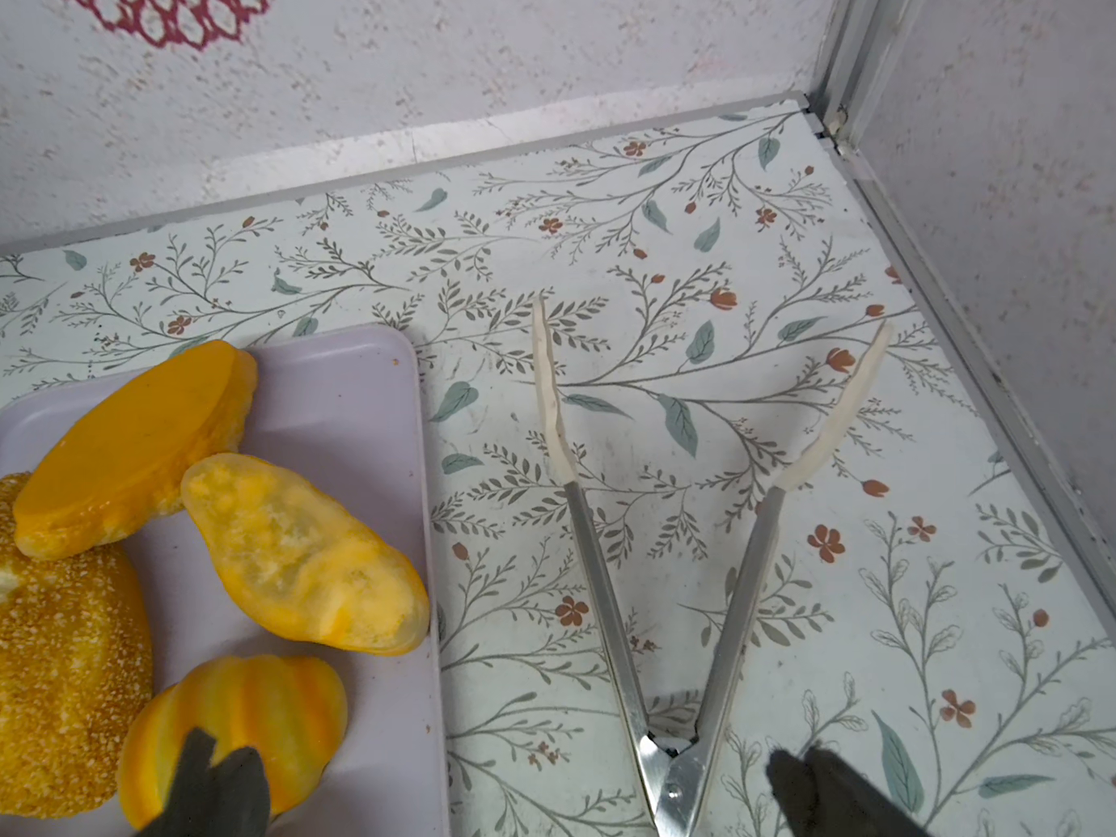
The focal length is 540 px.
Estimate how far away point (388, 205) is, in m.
0.400
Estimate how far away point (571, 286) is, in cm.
35.1
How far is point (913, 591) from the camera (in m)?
0.250
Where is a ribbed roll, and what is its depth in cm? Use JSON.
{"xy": [244, 713], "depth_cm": 21.2}
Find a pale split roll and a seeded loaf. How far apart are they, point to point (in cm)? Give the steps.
Pale split roll: pixel (305, 555), depth ~ 24.2 cm
Seeded loaf: pixel (2, 657), depth ~ 22.2 cm
Difference across the image ~ 12.2 cm
Depth difference = 24.2 - 22.2 = 2.0 cm
Straight-line distance = sqrt(difference across the image**2 + depth difference**2) = sqrt(12.2**2 + 2.0**2) = 12.4 cm
